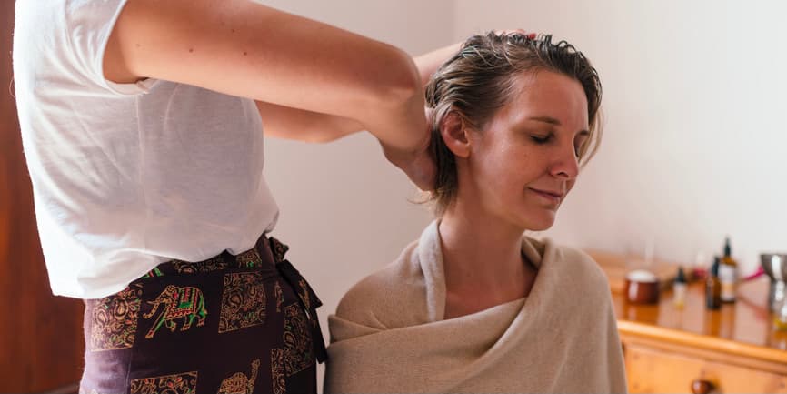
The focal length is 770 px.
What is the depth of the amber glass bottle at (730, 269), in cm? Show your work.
Edges: (728, 236), (728, 303)
True size: about 19.3 cm
Size in pixels = 303 - 236 = 67 px
Depth = focal length * true size / size in pixels = 770 * 19.3 / 67 = 221.8 cm
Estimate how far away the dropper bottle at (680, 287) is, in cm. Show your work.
Edges: (680, 266), (680, 309)
True size: about 12.3 cm
Size in pixels = 309 - 266 = 43 px
Depth = focal length * true size / size in pixels = 770 * 12.3 / 43 = 220.3 cm
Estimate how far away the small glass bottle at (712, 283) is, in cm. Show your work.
Edges: (714, 256), (716, 309)
True size: about 15.1 cm
Size in pixels = sqrt((716 - 714)^2 + (309 - 256)^2) = 53 px
Depth = focal length * true size / size in pixels = 770 * 15.1 / 53 = 219.4 cm
